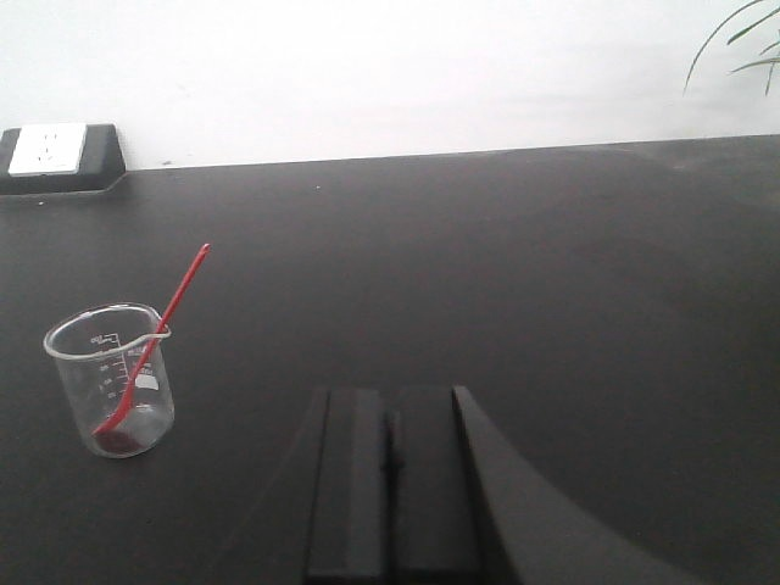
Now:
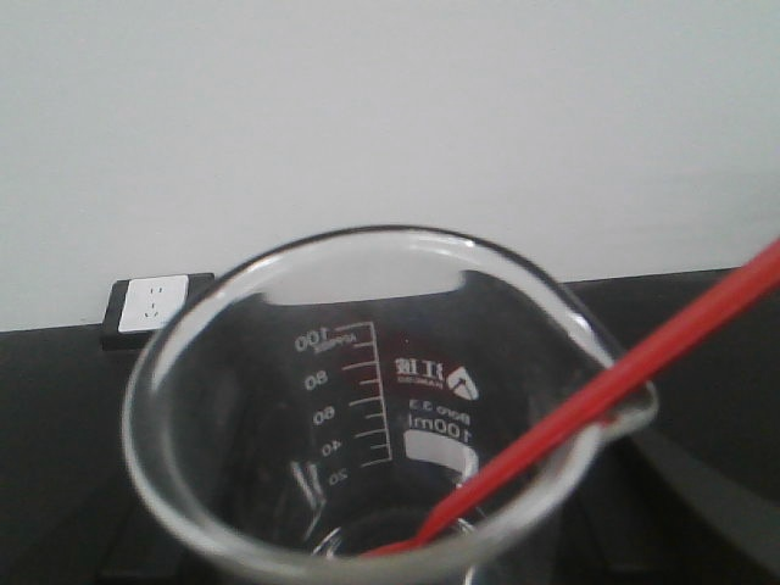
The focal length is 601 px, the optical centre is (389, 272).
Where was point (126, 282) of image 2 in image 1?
[17, 129]
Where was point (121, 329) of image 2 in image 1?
[11, 172]
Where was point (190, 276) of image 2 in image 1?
[89, 125]
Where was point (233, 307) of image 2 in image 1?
moved
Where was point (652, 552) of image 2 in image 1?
on the gripper
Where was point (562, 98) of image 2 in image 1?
out of view
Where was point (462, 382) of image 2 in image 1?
out of view
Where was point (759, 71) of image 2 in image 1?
out of view
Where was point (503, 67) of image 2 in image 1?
out of view
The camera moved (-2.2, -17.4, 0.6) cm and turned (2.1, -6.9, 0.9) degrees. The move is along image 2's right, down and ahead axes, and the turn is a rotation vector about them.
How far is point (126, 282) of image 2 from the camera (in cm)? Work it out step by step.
Match in image 1: (17, 129)
Lens distortion: small
Corrected for the turn = (17, 129) rotated by (-2.1, 6.9, -0.9) degrees = (111, 165)
Parallax in y = 165 - 282 = -117 px
Pixels from centre = 165 - 272 = -107 px
Depth = (focal length * move down - pixels from centre * move ahead) / parallax = (601 * (-17.4) - (-107) * 0.6) / (-117) = (-10457.4 - (-64.2)) / (-117) = -10393.2 / (-117) = 88.8 cm
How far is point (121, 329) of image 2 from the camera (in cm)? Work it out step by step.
Match in image 1: (11, 172)
Lens distortion: small
Corrected for the turn = (11, 172) rotated by (-2.1, 6.9, -0.9) degrees = (106, 205)
Parallax in y = 205 - 329 = -124 px
Pixels from centre = 205 - 272 = -67 px
Depth = (focal length * move down - pixels from centre * move ahead) / parallax = (601 * (-17.4) - (-67) * 0.6) / (-124) = (-10457.4 - (-40.2)) / (-124) = -10417.2 / (-124) = 84.0 cm
